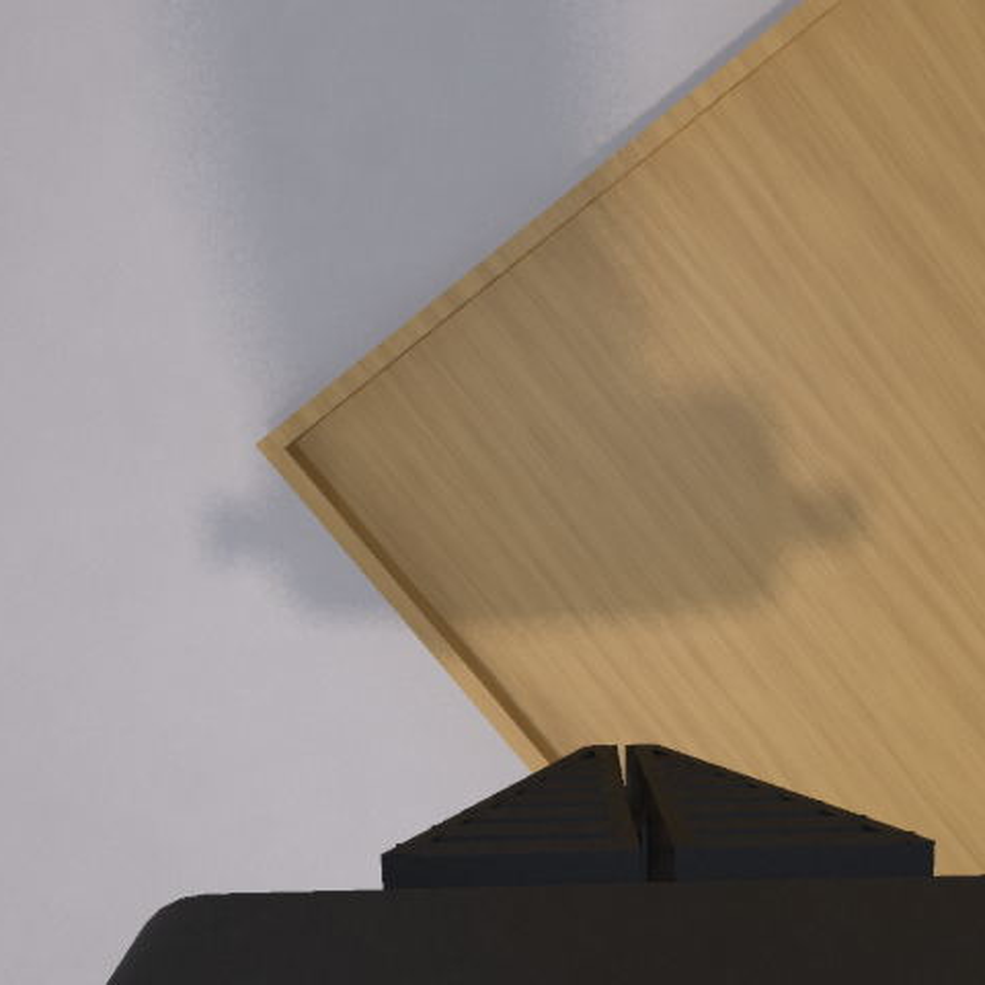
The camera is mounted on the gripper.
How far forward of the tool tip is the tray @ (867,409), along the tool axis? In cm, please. 6.6
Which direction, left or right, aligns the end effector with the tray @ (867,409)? right
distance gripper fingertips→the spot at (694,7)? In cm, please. 14.7
